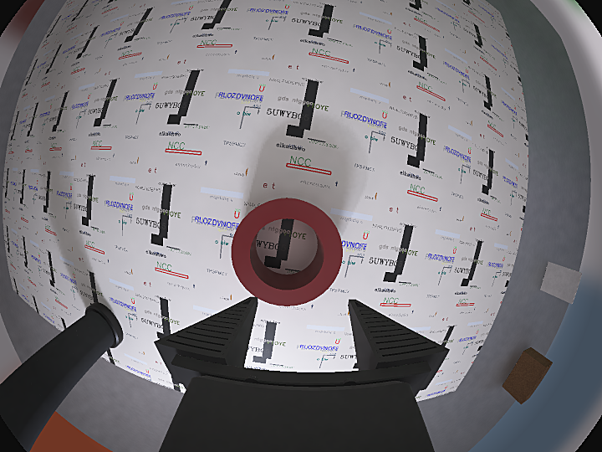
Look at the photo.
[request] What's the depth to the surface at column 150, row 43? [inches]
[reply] 8.2 inches.
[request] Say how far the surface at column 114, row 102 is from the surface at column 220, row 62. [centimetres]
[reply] 18.6 centimetres.
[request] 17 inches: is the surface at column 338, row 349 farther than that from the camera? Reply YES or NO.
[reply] NO.
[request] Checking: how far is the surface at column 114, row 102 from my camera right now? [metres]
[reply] 0.219 metres.
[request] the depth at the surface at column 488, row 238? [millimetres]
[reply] 294 millimetres.
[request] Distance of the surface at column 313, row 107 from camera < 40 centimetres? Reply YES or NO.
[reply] YES.
